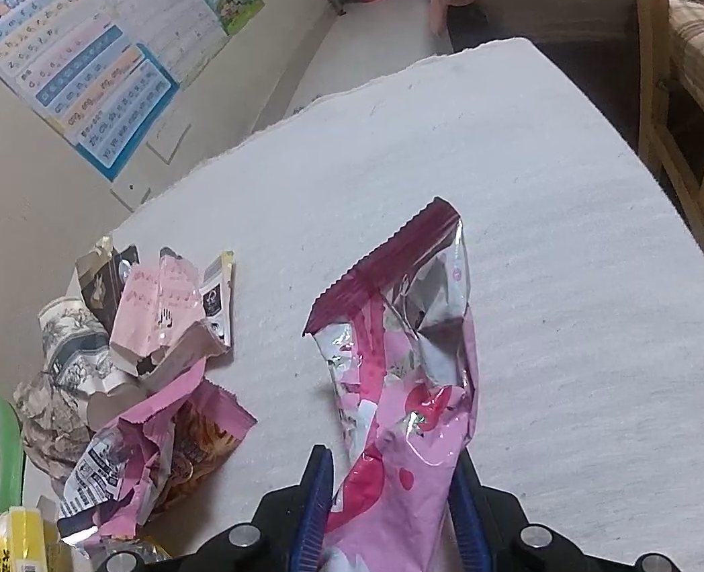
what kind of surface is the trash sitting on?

It's sitting on a flat white surface with a slightly rough edge.

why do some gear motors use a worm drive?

It gives a large speed reduction in a small space and often resists being driven backwards.

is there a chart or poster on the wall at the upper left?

Yes, there is

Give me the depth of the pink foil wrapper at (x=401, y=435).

Approximately 11.2 cm.

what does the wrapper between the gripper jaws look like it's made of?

Thin shiny plastic film

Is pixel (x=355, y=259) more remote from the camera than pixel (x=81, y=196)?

No.

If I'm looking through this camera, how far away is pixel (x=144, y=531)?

Somewhere near 18.7 cm.

